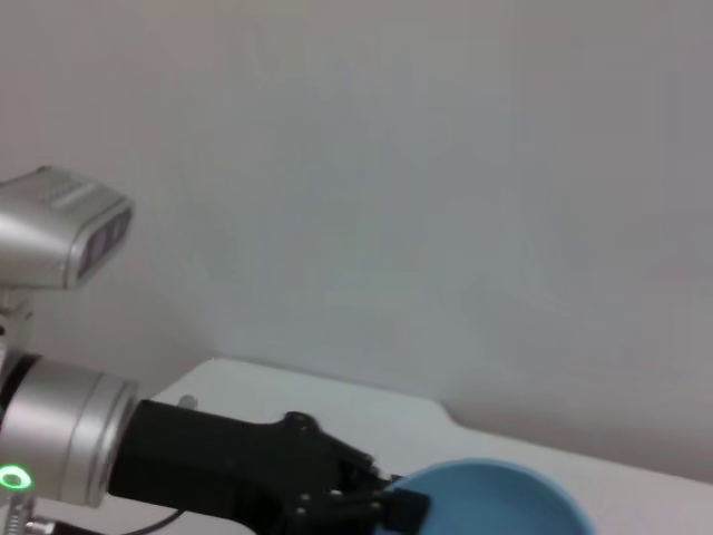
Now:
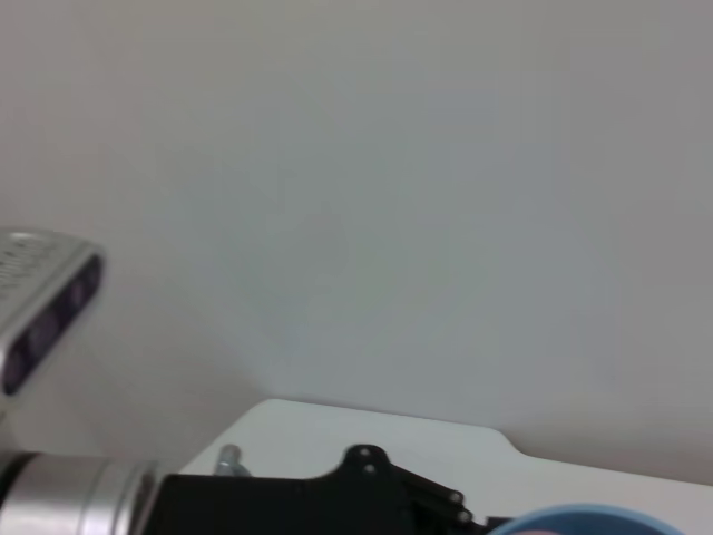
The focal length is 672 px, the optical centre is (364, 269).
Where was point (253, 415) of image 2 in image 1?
[201, 370]
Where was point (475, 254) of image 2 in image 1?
[431, 225]
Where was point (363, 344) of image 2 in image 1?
[316, 307]
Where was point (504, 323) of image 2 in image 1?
[452, 295]
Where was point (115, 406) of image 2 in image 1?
[62, 353]
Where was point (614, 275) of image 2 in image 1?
[559, 255]
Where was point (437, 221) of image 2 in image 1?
[398, 189]
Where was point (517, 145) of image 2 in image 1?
[480, 119]
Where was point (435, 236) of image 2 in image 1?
[394, 204]
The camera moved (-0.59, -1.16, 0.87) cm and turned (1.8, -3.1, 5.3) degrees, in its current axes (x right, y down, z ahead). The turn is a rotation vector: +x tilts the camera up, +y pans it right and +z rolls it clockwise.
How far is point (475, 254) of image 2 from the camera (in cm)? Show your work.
Same point in image 1: (431, 225)
Lens distortion: small
Without the rotation = (431, 225) rotated by (-1.8, 3.1, -5.3) degrees = (464, 238)
Parallax in y = 238 - 254 = -16 px
Pixels from centre = 238 - 269 = -31 px
Depth = (focal length * move down - pixels from centre * move ahead) / parallax = (672 * (-1.16) - (-31) * 0.87) / (-16) = (-779.52 - (-26.97)) / (-16) = -752.55 / (-16) = 47.0 cm
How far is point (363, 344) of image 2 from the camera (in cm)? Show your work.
Same point in image 1: (316, 307)
Lens distortion: small
Without the rotation = (316, 307) rotated by (-1.8, 3.1, -5.3) degrees = (357, 331)
Parallax in y = 331 - 344 = -13 px
Pixels from centre = 331 - 269 = 62 px
Depth = (focal length * move down - pixels from centre * move ahead) / parallax = (672 * (-1.16) - 62 * 0.87) / (-13) = (-779.52 - 53.94) / (-13) = -833.46 / (-13) = 64.1 cm
